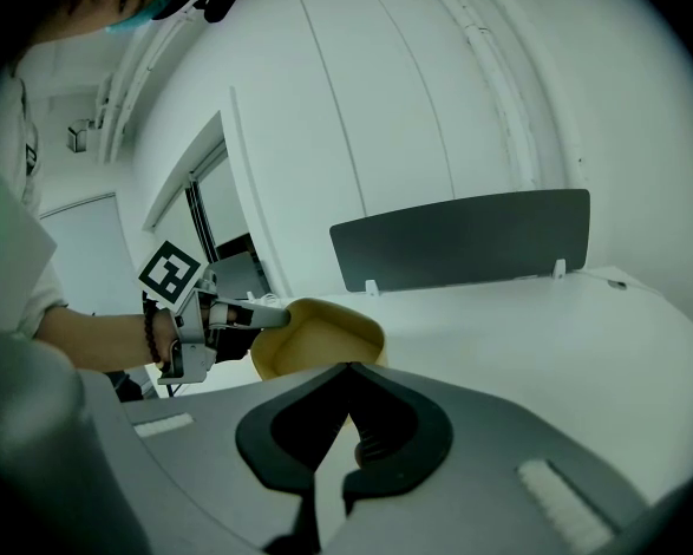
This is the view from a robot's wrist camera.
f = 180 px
### Estimate the camera's range to the spot at pixel x=396, y=137. [meters] Tell me briefly.
I'd estimate 0.474 meters.

### Estimate the camera's range to the spot at pixel x=220, y=322. [meters] Tell me briefly.
I'd estimate 0.179 meters.

### Estimate the camera's range to the spot at pixel x=483, y=374. [meters] Tell me briefly.
I'd estimate 0.228 meters.

### Estimate the camera's range to the spot at pixel x=294, y=213. [meters] Tell me briefly.
I'd estimate 0.699 meters.

### Estimate the camera's range to the spot at pixel x=184, y=307. [meters] Tell me briefly.
I'd estimate 0.141 meters.

### Estimate the camera's range to the spot at pixel x=268, y=189. [meters] Tell me briefly.
I'd estimate 0.697 meters.

### need distance the spot at pixel x=220, y=322 to the spot at pixel x=184, y=307
[meters] Tell me briefly.
Roughly 0.047 meters.

### How far from the camera would you say the spot at pixel x=451, y=139 is, in meters? Tell me briefly.
I'd estimate 0.420 meters.

